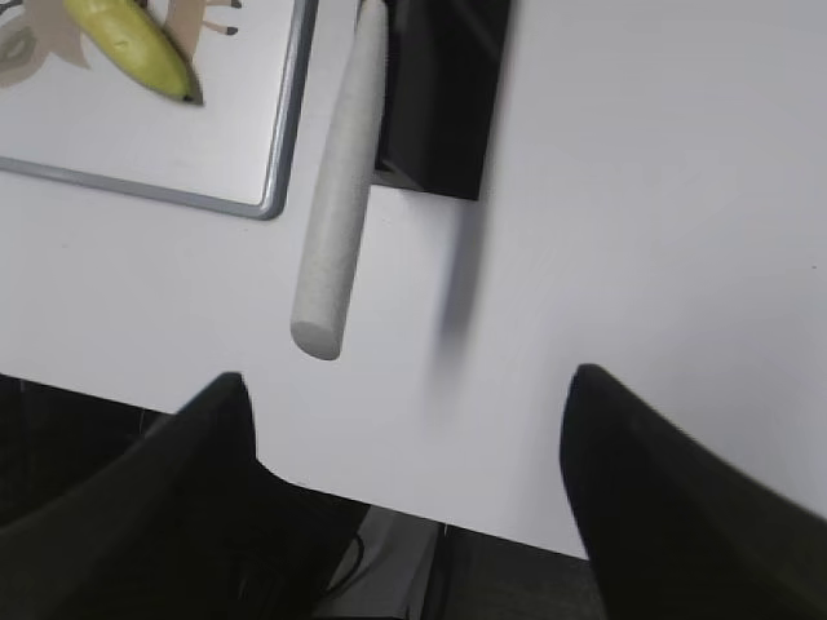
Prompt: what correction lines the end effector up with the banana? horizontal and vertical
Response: Before approaching the banana, the arm must first move 15.0 cm to the left and 5.7 cm up.

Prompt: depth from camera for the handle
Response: The handle lies at roughly 22.0 cm from the camera.

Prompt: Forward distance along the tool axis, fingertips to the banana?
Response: Projected onto the approach axis, the distance from the fingertips to the banana comes to 27.8 cm.

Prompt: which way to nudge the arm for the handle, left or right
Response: Horizontally, the handle is offset from the gripper to the left.

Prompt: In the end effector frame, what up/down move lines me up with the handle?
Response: According to the wrist camera, the handle sits relative to the claw's center line at 1.4 cm up.

